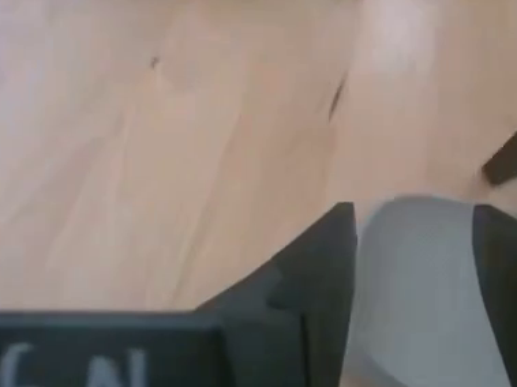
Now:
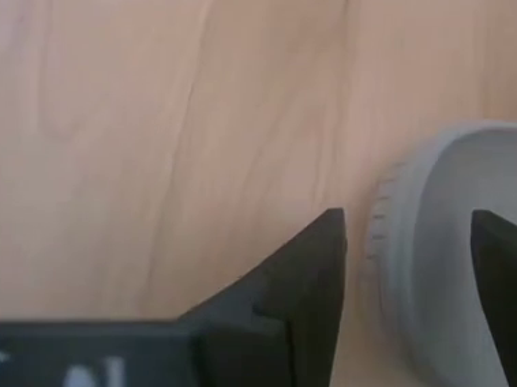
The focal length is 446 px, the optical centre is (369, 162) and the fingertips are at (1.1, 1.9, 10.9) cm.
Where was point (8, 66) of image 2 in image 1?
[102, 157]
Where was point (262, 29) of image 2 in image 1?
[269, 137]
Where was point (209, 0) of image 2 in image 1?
[236, 117]
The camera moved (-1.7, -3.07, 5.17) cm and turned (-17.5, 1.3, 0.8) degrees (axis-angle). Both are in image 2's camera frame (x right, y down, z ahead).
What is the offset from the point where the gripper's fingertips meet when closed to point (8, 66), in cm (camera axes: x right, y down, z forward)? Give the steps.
Same point in image 1: (102, 157)
Lens distortion: small
With the camera's turn undone = (102, 157) rotated by (17.5, -1.3, -0.8) degrees = (73, 19)
Shift in x = 73 - 8 = 65 px
Pixels from centre = 73 - 369 = -296 px
Depth = (focal length * move right - pixels from centre * move ahead) / shift = (446 * (-1.7) - (-296) * 5.17) / 65 = (-758.2 - (-1530.32)) / 65 = 772.12 / 65 = 11.9 cm
Right of the camera ~ -9.8 cm
Down from the camera ~ -2.6 cm
From the fingertips = (right, down, depth) - fingertips = (-9.8, -2.6, 11.9) - (1.1, 1.9, 10.9) = (-10.9, -4.5, 1.0) cm
Between the fingers? no
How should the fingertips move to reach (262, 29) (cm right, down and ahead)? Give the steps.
Same point in image 1: (269, 137)
Lens distortion: small
With the camera's turn undone = (269, 137) rotated by (17.5, -1.3, -0.8) degrees = (250, -6)
Shift in y = -6 - 29 = -35 px
Pixels from centre = -6 - 162 = -168 px
Depth = (focal length * move down - pixels from centre * move ahead) / shift = (446 * (-3.07) - (-168) * 5.17) / (-35) = (-1369.22 - (-868.56)) / (-35) = -500.66 / (-35) = 14.3 cm
Right of the camera = (x - centre x) * depth / focal length = (262 - 369) * 14.3 / 446 = -3.4 cm
Down from the camera = (y - centre y) * depth / focal length = (29 - 162) * 14.3 / 446 = -4.3 cm
From the fingertips = (right, down, depth) - fingertips = (-3.4, -4.3, 14.3) - (1.1, 1.9, 10.9) = (-4.5, -6.2, 3.4) cm
Between the fingers? no
